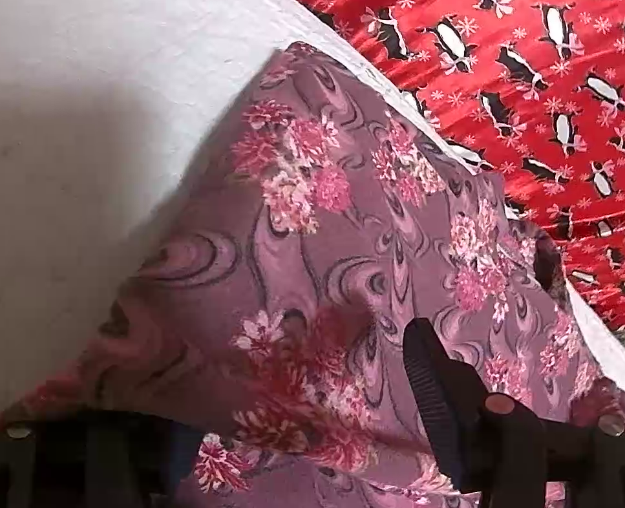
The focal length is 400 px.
If I drew a straight line from the point at 501,272 to the mauve floral garment at pixel 335,318, how long would it be, in inches? Leave out the unit.
5.3
Compared with the point at 260,277, is the point at 559,151 farther from the camera? Write 1 for yes and 0 for no.
1
Now find how far the point at 386,283 is from the point at 348,198. Report lengths in inches. Leave out the unit.
1.5
Please tell me the depth of the mauve floral garment at pixel 335,318 as seen from the camera. Report lengths in inches. Leave out the unit.
5.2
